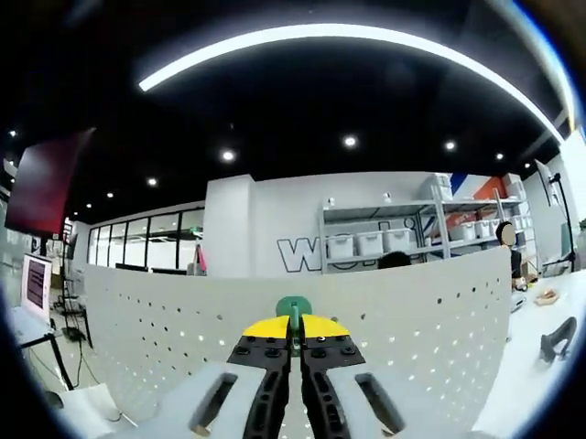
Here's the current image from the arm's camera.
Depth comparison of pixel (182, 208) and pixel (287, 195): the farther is pixel (182, 208).
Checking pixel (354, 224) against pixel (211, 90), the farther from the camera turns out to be pixel (354, 224).
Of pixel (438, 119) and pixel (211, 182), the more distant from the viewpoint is pixel (211, 182).
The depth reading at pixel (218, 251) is 2.45 metres.
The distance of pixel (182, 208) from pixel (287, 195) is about 2.30 metres.
